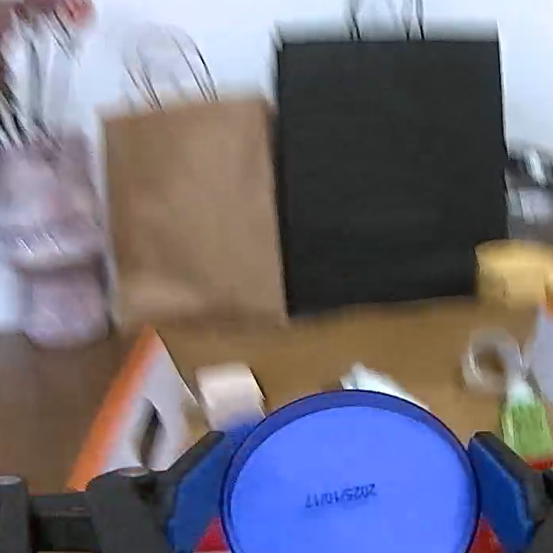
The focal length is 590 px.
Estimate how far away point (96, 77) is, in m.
0.65
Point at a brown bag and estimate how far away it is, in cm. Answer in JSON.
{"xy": [191, 214], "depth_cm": 65.2}
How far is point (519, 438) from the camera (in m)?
0.37
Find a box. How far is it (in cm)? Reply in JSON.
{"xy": [136, 396], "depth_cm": 35.9}
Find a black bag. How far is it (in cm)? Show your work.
Position in the image: (392, 167)
Edge pixels: (272, 135), (504, 120)
Apparent size = √((504 − 272)² + (135 − 120)²) = 232 px
Actual size ≈ 25.9 cm
Depth = focal length × actual size / apparent size = 590 × 25.9 / 232 = 65.9 cm
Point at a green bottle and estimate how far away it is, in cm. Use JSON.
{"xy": [522, 421], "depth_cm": 38.2}
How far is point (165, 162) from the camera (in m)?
0.64
